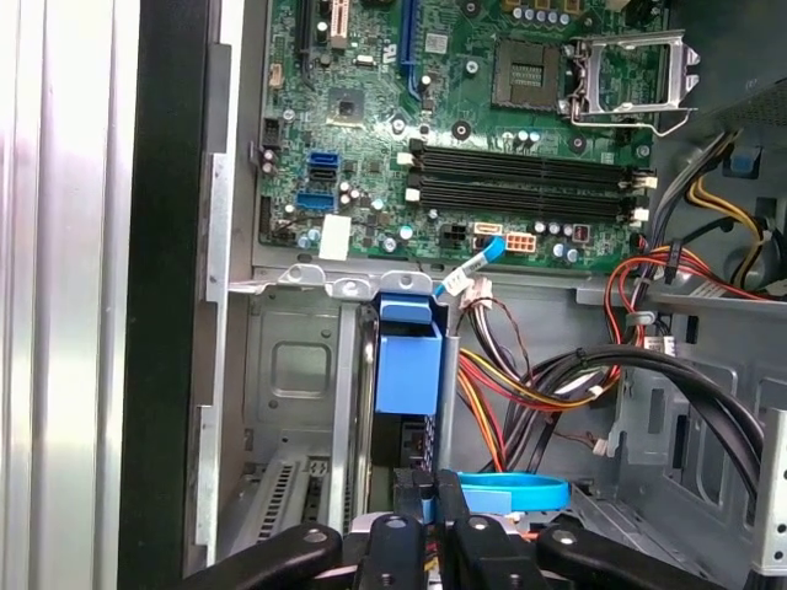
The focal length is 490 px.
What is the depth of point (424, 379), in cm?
16.4
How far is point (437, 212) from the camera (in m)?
0.299
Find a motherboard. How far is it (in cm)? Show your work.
Position in the image: (416, 122)
Opposite edges: (264, 113), (652, 138)
Apparent size = √((652 − 264)² + (138 − 113)²) = 389 px
Actual size ≈ 24.2 cm
Depth = focal length × actual size ÷ apparent size = 490 × 24.2 ÷ 389 = 30.5 cm
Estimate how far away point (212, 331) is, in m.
0.151
